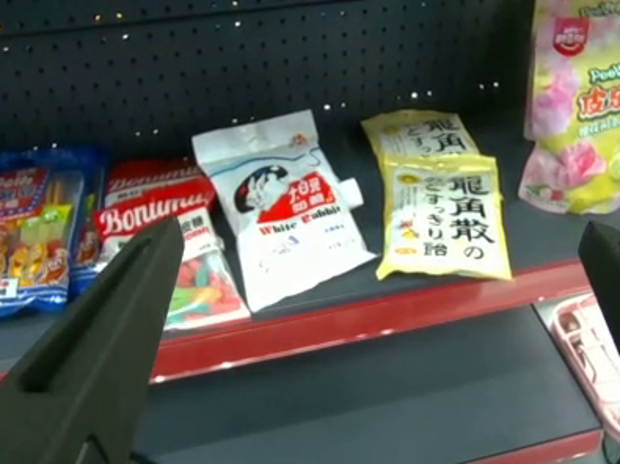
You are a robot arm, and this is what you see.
**Question:** how far apart the spot at pixel [154, 286] and the spot at pixel [545, 295]
I need it in inches.
**Answer:** 19.8

**Question:** Can you tell how far the spot at pixel [154, 286] is from the camera (inches)?
**Answer:** 4.4

**Question:** From where this photo was taken, how far away is the spot at pixel [110, 408] (inches)?
**Answer:** 3.5

**Question:** Estimate the true distance between the spot at pixel [110, 408] and the spot at pixel [109, 232]. I need it in inches.
**Answer:** 18.0

**Question:** Depth to the spot at pixel [514, 362], please. I need it in inches.
**Answer:** 33.7

**Question:** From the camera's point of view, which is nearer: the spot at pixel [545, 295] or the spot at pixel [189, 163]?
**Answer:** spot at pixel [545, 295]

**Question:** Where along the depth axis is the spot at pixel [247, 292], counting from the camera (inches)?
**Answer:** 19.4

**Question:** depth of the spot at pixel [109, 232]
I need it in inches.
**Answer:** 20.3

